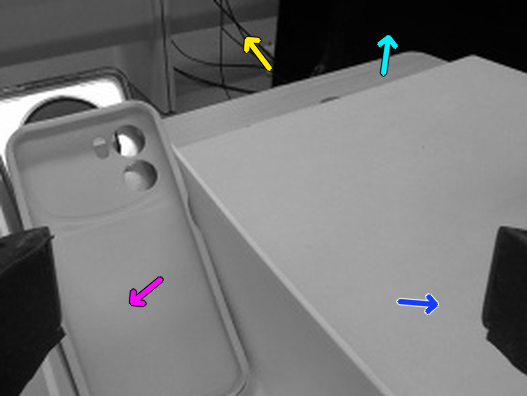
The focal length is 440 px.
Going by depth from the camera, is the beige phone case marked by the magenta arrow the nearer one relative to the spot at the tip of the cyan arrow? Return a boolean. True
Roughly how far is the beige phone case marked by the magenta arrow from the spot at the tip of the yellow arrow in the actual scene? Approx. 180.4cm.
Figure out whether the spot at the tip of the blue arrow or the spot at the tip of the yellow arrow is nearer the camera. The spot at the tip of the blue arrow.
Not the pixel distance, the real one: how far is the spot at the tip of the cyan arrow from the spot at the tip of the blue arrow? Approx. 127.1cm.
